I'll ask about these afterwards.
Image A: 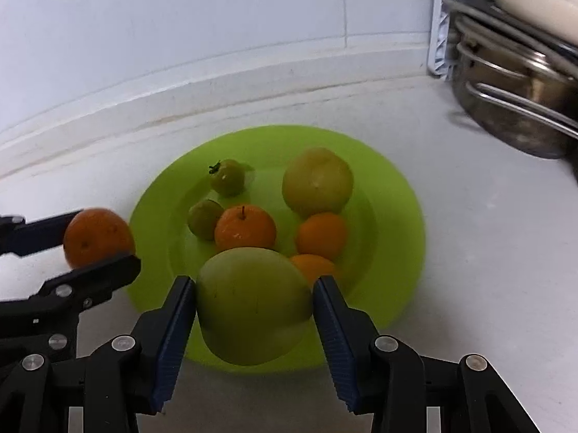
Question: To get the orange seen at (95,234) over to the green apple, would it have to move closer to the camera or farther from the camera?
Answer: closer

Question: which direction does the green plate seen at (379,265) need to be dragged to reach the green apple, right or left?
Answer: left

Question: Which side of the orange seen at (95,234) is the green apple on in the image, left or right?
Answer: right

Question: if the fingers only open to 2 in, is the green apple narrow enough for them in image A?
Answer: Yes

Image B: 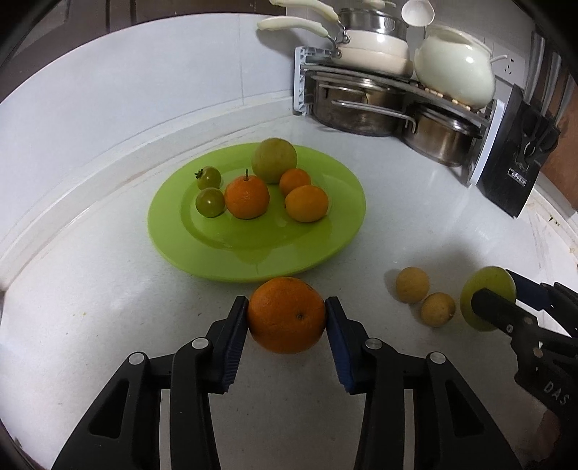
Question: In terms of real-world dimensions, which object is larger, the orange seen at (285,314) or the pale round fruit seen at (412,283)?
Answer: orange

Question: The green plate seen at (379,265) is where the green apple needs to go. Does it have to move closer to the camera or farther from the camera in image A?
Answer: farther

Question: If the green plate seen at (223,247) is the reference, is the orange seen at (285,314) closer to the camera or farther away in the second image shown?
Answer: closer

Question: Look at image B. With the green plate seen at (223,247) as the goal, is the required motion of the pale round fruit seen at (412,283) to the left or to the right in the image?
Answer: left

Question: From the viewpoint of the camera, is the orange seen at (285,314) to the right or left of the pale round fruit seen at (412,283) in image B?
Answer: left

